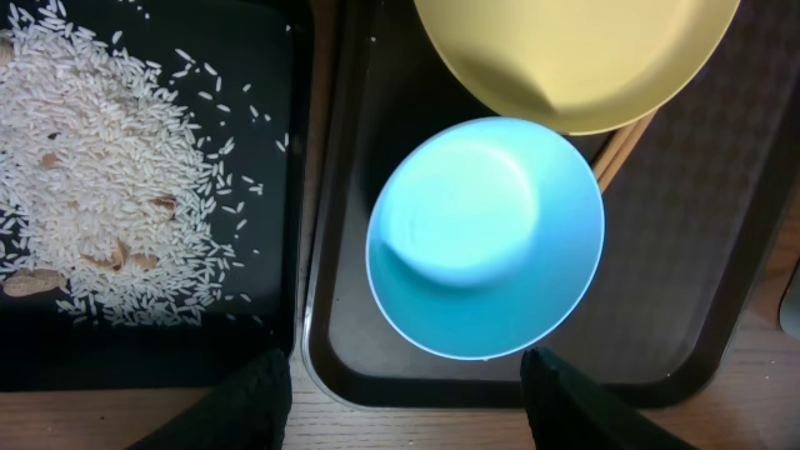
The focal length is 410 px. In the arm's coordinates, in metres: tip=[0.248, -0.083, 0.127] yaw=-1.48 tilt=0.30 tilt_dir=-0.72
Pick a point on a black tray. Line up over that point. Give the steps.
Black tray: at (695, 195)
Going straight down, the gripper lands at: (347, 227)
Gap right in the picture ≈ 0.229 m
Gap up in the picture ≈ 0.011 m
Picture right, in the arm's axes = (cos(yaw), sin(yaw)) = (cos(-1.48), sin(-1.48)) = (0.091, -0.996)
Picture up, in the arm's axes = (-sin(yaw), cos(yaw)) = (0.996, 0.091)
Move = gap right * picture right + gap up * picture up = 0.229 * (0.091, -0.996) + 0.011 * (0.996, 0.091) = (0.032, -0.227) m
Goal = tip + move = (0.248, -0.083) + (0.032, -0.227) = (0.280, -0.310) m
Distance to move = sqrt(0.032^2 + (-0.227)^2) = 0.229 m
Already lined up (within 0.02 m)? 0.229 >= 0.02, so no
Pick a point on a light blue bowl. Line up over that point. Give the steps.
Light blue bowl: at (488, 223)
Going straight down, the gripper lands at: (347, 227)
Gap right in the picture ≈ 0.081 m
Gap up in the picture ≈ 0.000 m
Picture right, in the arm's axes = (cos(yaw), sin(yaw)) = (cos(-1.48), sin(-1.48)) = (0.091, -0.996)
Picture up, in the arm's axes = (-sin(yaw), cos(yaw)) = (0.996, 0.091)
Move = gap right * picture right + gap up * picture up = 0.081 * (0.091, -0.996) + 0.000 * (0.996, 0.091) = (0.007, -0.081) m
Goal = tip + move = (0.248, -0.083) + (0.007, -0.081) = (0.255, -0.164) m
Distance to move = sqrt(0.007^2 + (-0.081)^2) = 0.081 m
Already lined up (within 0.02 m)? 0.081 >= 0.02, so no
